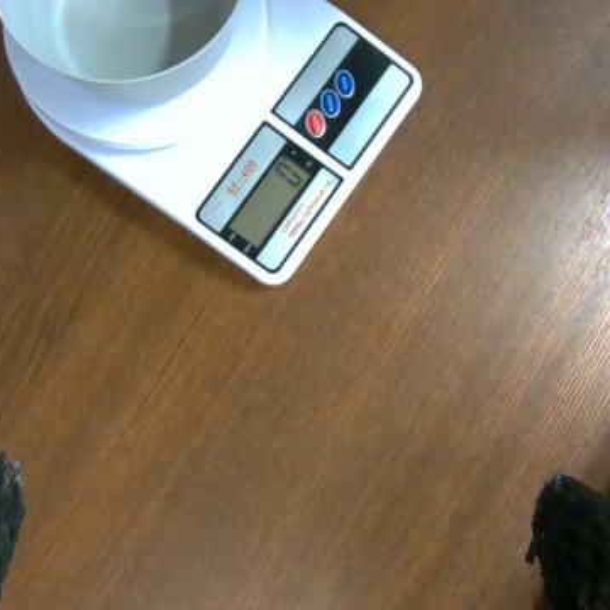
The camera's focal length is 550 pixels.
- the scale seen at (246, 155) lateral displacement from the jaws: Left 2.3 cm
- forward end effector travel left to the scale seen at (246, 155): 24.1 cm
